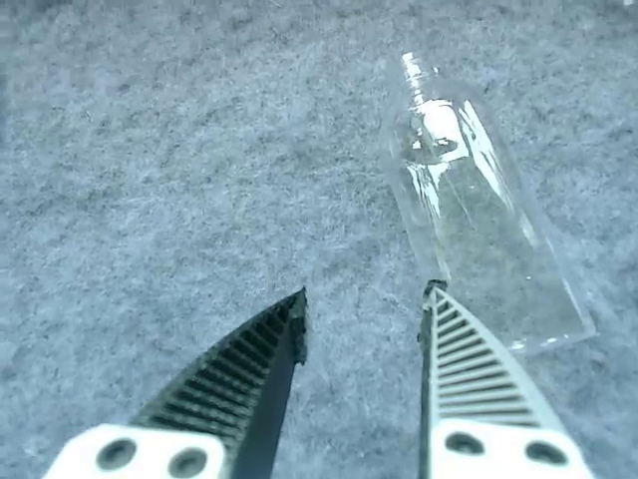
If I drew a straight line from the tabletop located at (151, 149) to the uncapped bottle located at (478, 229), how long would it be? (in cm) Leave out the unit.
13.5
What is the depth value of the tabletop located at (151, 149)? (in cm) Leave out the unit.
18.6
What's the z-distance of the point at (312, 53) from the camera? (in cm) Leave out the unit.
19.8
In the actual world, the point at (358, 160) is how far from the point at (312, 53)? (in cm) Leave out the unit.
5.7
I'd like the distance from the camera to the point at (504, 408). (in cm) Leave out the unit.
8.3
